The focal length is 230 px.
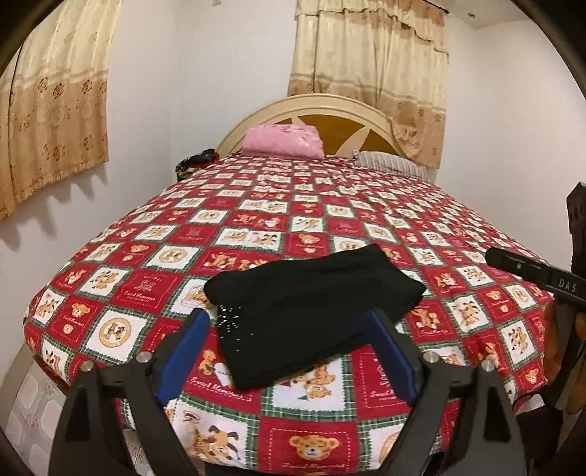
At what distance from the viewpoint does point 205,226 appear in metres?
0.489

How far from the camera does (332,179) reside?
0.986 meters

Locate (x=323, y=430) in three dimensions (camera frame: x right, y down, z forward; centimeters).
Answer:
(3.4, 16.8, 15.4)

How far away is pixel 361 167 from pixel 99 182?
1.754m

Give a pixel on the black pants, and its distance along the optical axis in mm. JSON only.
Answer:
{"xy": [311, 311], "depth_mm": 259}

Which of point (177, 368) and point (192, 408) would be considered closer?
point (177, 368)

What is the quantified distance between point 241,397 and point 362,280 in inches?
8.92

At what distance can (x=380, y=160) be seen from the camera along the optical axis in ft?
4.834

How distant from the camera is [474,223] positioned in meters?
0.749

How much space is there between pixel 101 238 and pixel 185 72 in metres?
1.954

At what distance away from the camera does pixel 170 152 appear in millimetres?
1785

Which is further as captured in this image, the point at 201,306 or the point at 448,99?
the point at 448,99

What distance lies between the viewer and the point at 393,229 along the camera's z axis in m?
0.561

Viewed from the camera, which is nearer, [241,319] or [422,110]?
[241,319]

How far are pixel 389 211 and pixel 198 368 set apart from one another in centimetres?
69.9

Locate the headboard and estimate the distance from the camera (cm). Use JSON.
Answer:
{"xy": [330, 110], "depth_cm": 156.5}

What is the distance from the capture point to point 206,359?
216 mm

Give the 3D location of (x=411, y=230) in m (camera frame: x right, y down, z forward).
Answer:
(0.353, -0.052, 0.560)

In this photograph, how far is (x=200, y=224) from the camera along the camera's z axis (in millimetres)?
495

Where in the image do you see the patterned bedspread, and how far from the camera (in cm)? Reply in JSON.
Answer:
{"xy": [147, 293], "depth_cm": 28.4}

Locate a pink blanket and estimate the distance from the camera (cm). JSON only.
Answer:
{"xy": [282, 141], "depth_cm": 138.5}
